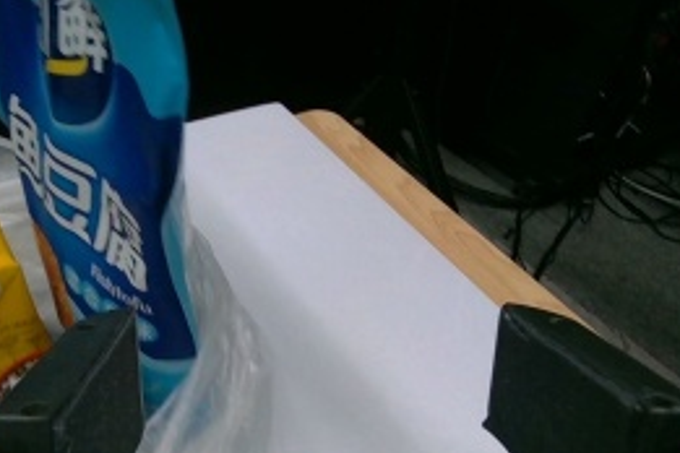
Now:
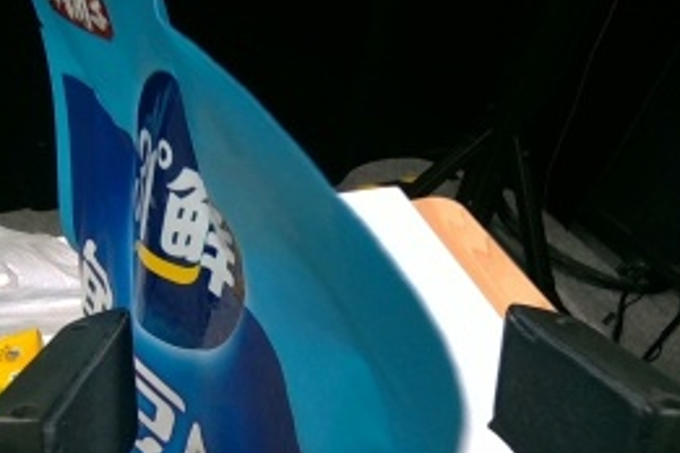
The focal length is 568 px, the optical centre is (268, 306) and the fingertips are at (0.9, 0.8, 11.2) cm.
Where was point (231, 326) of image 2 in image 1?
[110, 85]
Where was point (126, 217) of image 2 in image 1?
[39, 61]
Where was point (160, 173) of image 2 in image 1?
out of view
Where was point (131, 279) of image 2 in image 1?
[49, 102]
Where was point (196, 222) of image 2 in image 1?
[79, 25]
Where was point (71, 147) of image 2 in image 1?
out of view
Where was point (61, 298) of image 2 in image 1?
out of view
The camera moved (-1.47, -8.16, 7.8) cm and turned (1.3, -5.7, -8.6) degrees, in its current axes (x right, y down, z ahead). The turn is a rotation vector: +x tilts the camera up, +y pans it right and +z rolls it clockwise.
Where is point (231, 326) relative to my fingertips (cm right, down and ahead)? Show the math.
Match in image 1: (110, 85)
Lens distortion: small
Without the rotation = (110, 85) rotated by (-1.3, 5.7, 8.6) degrees = (203, 87)
Disparity in y = 87 - 326 = -239 px
Pixels from centre = 87 - 306 = -219 px
Depth = (focal length × move down - pixels from centre × move ahead) / disparity = (568 × (-8.16) - (-219) × 7.8) / (-239) = (-4634.88 - (-1708.2)) / (-239) = -2926.68 / (-239) = 12.2 cm
Right of the camera = (x - centre x) × depth / focal length = (231 - 268) × 12.2 / 568 = -0.8 cm
Down from the camera = (y - centre y) × depth / focal length = (326 - 306) × 12.2 / 568 = 0.4 cm
From the fingertips = (right, down, depth) - fingertips = (-0.8, 0.4, 12.2) - (0.9, 0.8, 11.2) = (-1.7, -0.4, 1.0) cm
Between the fingers? maybe
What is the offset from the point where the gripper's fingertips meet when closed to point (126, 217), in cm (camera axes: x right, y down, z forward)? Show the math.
Match in image 1: (39, 61)
Lens distortion: small
Without the rotation = (39, 61) rotated by (-1.3, 5.7, 8.6) degrees = (140, 57)
Disparity in y = 57 - 217 = -160 px
Pixels from centre = 57 - 306 = -249 px
Depth = (focal length × move down - pixels from centre × move ahead) / disparity = (568 × (-8.16) - (-249) × 7.8) / (-160) = (-4634.88 - (-1942.2)) / (-160) = -2692.68 / (-160) = 16.8 cm
Right of the camera = (x - centre x) × depth / focal length = (126 - 268) × 16.8 / 568 = -4.2 cm
Down from the camera = (y - centre y) × depth / focal length = (217 - 306) × 16.8 / 568 = -2.6 cm
From the fingertips = (right, down, depth) - fingertips = (-4.2, -2.6, 16.8) - (0.9, 0.8, 11.2) = (-5.1, -3.4, 5.6) cm
Between the fingers? no
